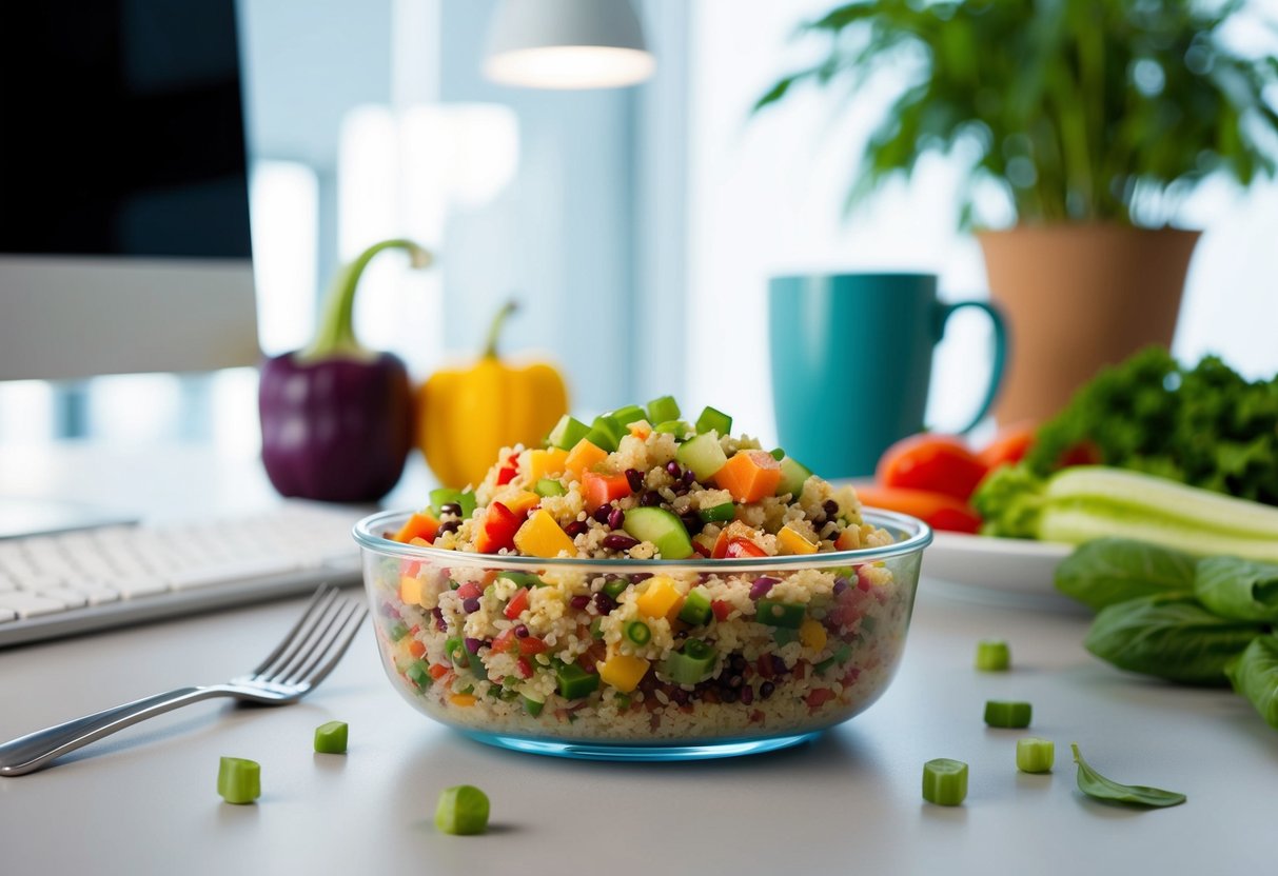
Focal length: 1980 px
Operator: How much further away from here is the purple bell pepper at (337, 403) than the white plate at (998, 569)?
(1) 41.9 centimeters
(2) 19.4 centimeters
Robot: 2
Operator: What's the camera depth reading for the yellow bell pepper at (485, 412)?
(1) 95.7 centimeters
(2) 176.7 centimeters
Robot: 1
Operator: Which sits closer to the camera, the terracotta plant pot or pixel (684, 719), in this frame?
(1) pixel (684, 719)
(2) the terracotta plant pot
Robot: 1
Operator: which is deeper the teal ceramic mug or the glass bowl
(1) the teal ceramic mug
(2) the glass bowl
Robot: 1
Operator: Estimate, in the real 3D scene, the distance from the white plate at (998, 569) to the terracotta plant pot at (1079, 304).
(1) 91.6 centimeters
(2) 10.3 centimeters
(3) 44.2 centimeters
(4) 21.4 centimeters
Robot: 3
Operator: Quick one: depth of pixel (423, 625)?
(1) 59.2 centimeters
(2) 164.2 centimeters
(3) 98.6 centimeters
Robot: 1
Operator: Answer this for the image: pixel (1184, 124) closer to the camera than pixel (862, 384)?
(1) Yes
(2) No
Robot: 2
